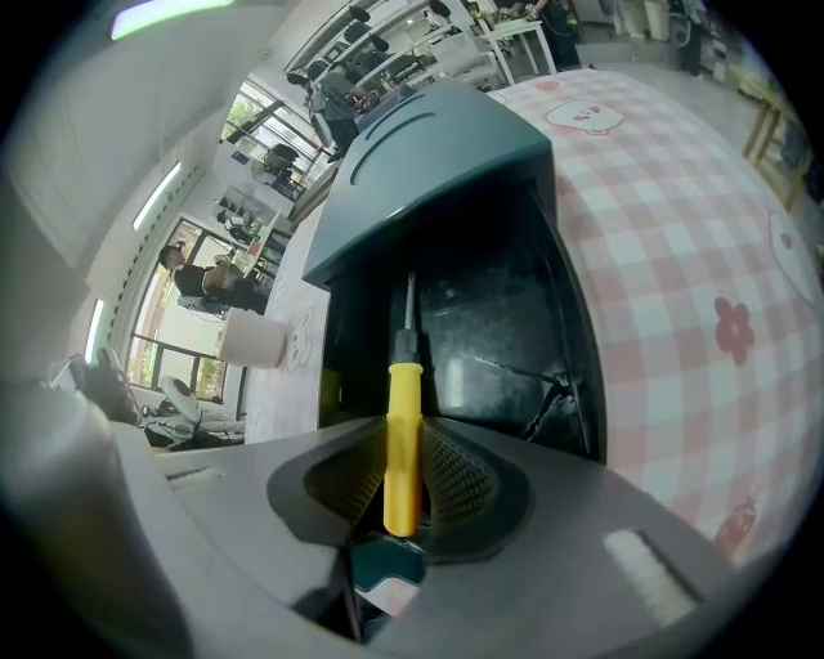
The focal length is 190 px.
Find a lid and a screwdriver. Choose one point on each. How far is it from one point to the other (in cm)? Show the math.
Lid: pixel (425, 155), depth ~ 8.5 cm
Screwdriver: pixel (401, 431), depth ~ 10.0 cm
Offset across the image ~ 15.1 cm
Depth offset = 10.0 - 8.5 = 1.5 cm
Distance = sqrt(offset across the image**2 + depth offset**2) = sqrt(15.1**2 + 1.5**2) = 15.2 cm
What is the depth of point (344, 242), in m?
0.101
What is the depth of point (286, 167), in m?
3.880
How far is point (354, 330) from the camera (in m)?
0.136
